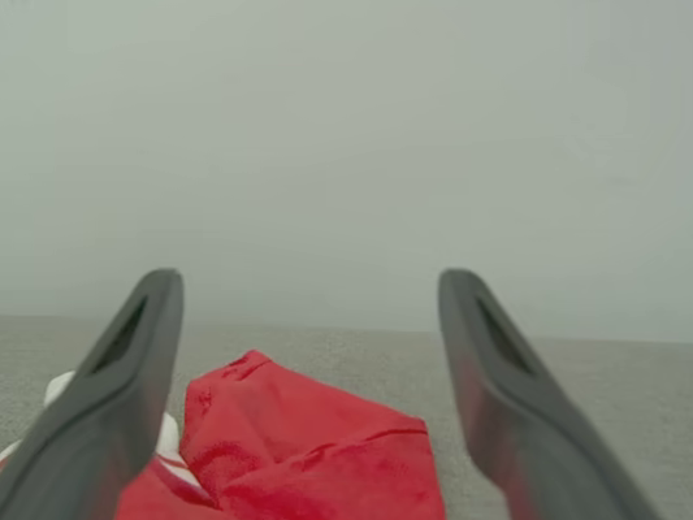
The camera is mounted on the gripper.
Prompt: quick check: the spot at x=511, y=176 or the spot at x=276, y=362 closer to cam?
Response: the spot at x=276, y=362

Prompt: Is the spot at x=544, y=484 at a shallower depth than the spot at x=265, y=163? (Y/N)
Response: Y

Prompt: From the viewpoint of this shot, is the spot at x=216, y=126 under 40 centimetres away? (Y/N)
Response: N

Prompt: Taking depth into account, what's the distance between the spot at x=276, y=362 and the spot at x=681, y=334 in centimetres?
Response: 42.0 centimetres

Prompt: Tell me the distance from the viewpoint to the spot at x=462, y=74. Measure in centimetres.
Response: 55.7 centimetres

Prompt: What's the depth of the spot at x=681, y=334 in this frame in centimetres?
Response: 62.4 centimetres

